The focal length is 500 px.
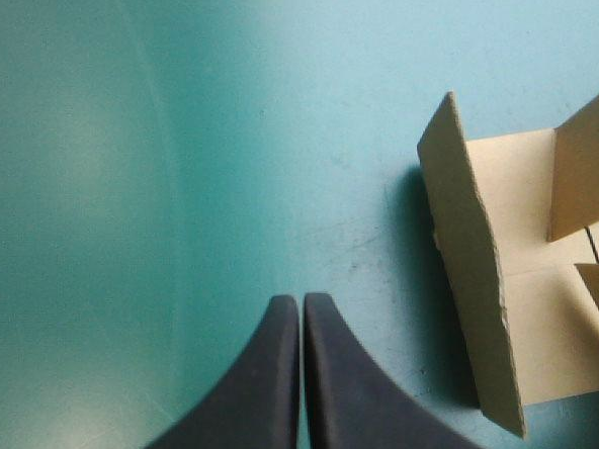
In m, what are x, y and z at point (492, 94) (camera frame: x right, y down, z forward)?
(0.144, -0.098, 0.374)

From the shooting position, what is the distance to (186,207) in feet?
1.145

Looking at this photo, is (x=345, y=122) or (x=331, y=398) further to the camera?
(x=345, y=122)

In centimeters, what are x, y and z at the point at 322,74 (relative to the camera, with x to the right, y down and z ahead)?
(1.7, -11.6, 37.9)

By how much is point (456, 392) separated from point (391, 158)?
0.162 m

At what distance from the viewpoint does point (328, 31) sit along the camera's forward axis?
0.389 m

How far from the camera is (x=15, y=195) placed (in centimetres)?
34.8

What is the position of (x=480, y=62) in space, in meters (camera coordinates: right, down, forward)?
(0.138, -0.125, 0.382)

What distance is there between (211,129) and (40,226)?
0.134 m

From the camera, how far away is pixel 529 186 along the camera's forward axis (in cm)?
33.9

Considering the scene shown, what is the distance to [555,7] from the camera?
394 millimetres

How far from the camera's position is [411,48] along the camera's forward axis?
38.5 centimetres

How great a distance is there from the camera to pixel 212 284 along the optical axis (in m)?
0.336

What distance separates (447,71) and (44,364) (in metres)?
0.346

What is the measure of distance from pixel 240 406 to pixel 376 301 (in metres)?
0.274

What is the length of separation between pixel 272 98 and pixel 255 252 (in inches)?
4.68

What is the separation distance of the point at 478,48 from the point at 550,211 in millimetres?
142

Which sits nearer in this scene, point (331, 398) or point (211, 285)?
point (331, 398)

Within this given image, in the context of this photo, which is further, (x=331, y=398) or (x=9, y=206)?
(x=9, y=206)

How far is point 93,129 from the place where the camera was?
14.27 inches

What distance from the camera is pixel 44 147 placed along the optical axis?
1.176 feet
